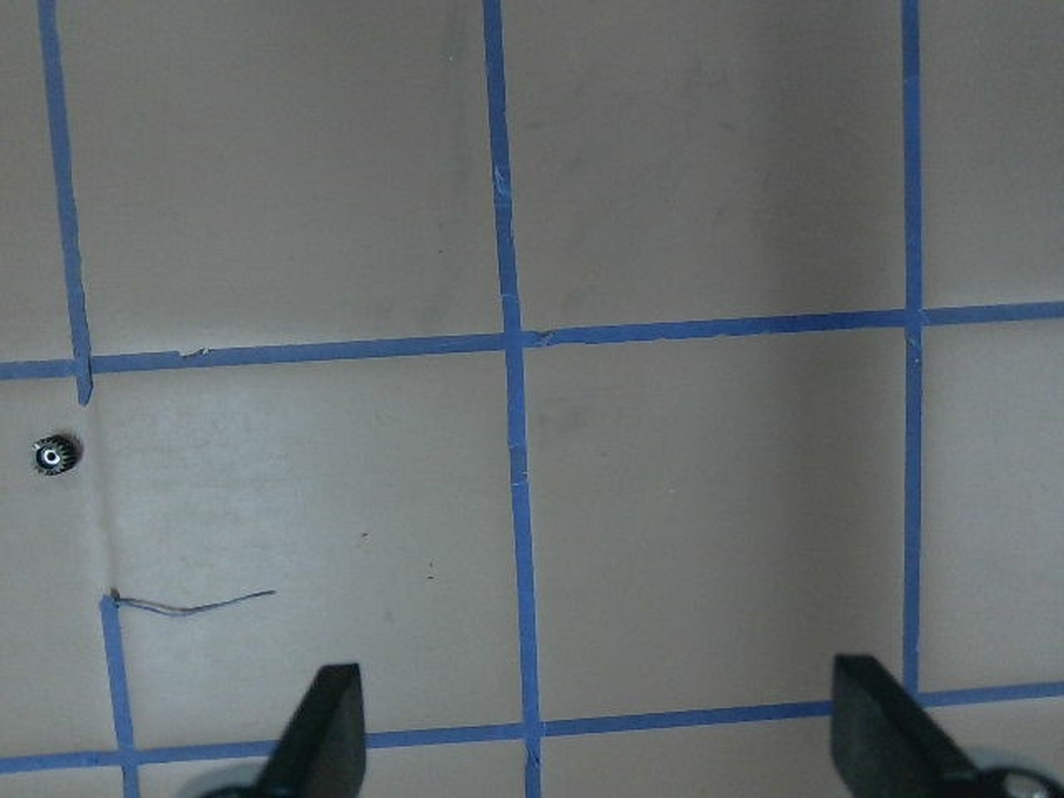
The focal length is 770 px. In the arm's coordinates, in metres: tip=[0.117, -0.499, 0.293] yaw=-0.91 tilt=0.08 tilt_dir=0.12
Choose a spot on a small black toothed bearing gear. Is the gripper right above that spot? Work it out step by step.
Small black toothed bearing gear: pixel (57, 453)
Spot straight below the gripper: (537, 474)
Gap right in the image: about -0.274 m
Gap up in the image: about 0.023 m
Image right, in the arm's axes = (cos(yaw), sin(yaw)) = (cos(-0.91), sin(-0.91)) = (0.614, -0.790)
Image up, in the arm's axes = (-sin(yaw), cos(yaw)) = (0.790, 0.614)
Move = gap right * image right + gap up * image up = -0.274 * (0.614, -0.790) + 0.023 * (0.790, 0.614) = (-0.150, 0.231) m
Target = tip + move = (0.117, -0.499) + (-0.150, 0.231) = (-0.033, -0.268) m
Length of the move = sqrt((-0.150)^2 + 0.231^2) = 0.275 m
Lined up (within 0.02 m)? 0.275 >= 0.02, so no
